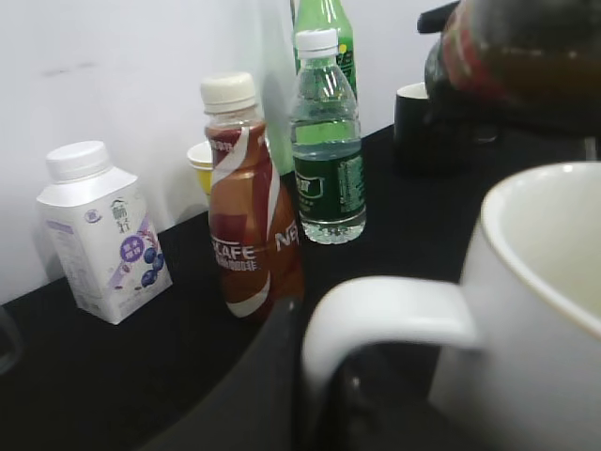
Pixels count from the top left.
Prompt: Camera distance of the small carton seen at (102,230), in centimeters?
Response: Its depth is about 31.4 cm.

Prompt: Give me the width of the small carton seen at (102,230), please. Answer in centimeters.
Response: About 7.0 cm across.

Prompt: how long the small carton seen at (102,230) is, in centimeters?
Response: Best guess, 12.7 cm.

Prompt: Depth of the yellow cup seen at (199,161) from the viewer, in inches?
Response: Somewhere near 15.4 in.

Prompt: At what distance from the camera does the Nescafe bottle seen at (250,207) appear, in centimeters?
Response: I'd say 28.0 cm.

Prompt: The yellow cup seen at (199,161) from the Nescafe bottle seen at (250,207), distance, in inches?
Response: Approximately 5.1 in.

